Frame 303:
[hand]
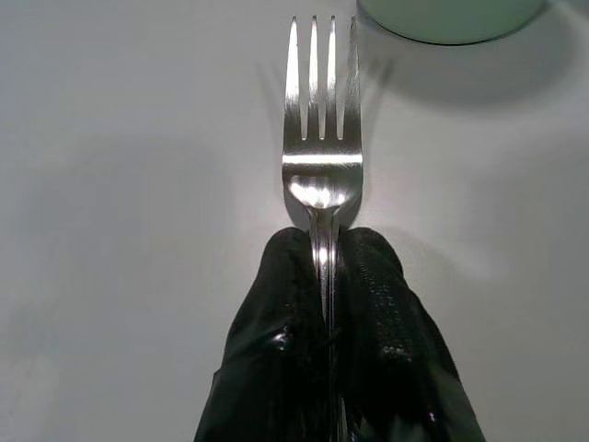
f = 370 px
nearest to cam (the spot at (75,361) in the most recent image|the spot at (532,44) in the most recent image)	spot at (75,361) in the most recent image
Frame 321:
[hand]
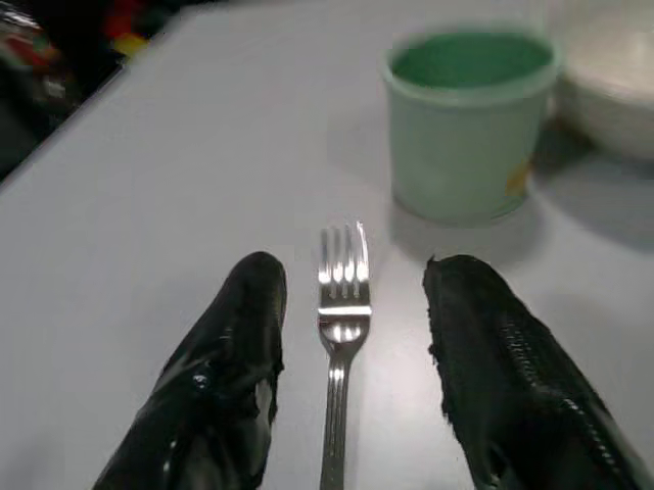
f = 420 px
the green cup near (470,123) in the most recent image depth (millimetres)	187
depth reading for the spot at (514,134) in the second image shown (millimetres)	195
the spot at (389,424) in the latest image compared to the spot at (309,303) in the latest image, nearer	spot at (389,424) in the latest image
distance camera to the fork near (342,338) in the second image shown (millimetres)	199
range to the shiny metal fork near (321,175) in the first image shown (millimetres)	105
